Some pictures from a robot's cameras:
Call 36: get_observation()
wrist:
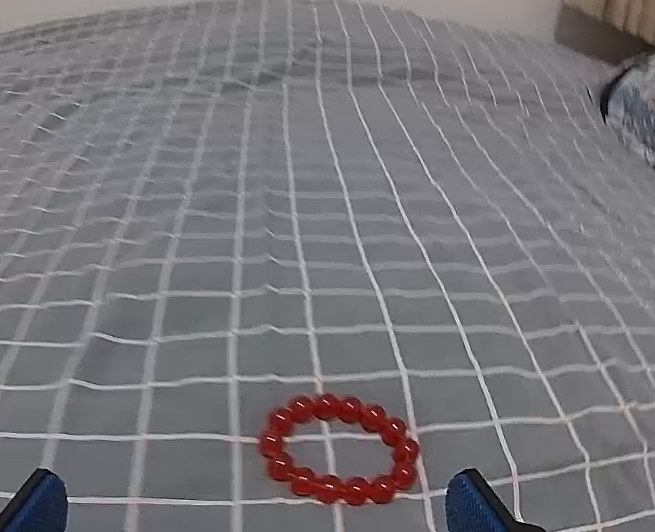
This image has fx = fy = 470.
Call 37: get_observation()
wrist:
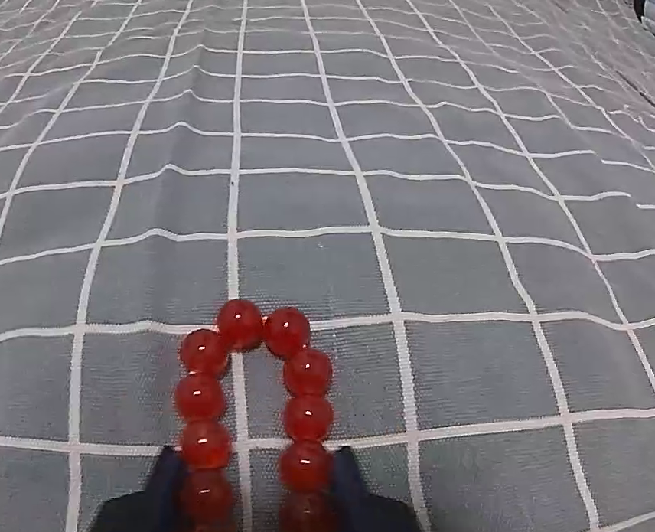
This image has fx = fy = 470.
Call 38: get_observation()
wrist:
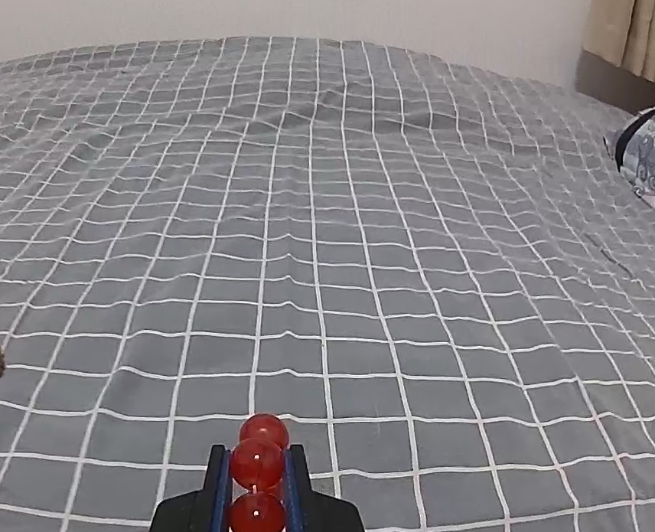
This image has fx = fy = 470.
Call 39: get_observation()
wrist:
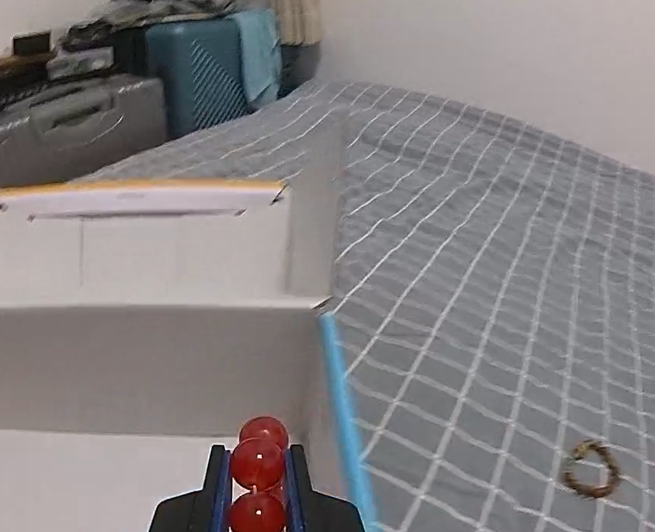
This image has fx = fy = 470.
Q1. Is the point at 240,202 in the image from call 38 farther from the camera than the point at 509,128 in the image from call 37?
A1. yes

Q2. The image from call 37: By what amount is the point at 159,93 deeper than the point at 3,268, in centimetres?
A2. 9.3 cm

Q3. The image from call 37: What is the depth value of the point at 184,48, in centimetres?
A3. 28.8 cm

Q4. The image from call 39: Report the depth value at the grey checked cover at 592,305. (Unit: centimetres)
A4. 57.9 cm

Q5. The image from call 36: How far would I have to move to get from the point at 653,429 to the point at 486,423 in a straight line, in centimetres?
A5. 12.7 cm

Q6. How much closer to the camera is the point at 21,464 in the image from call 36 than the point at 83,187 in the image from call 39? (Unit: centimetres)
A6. 27.3 cm

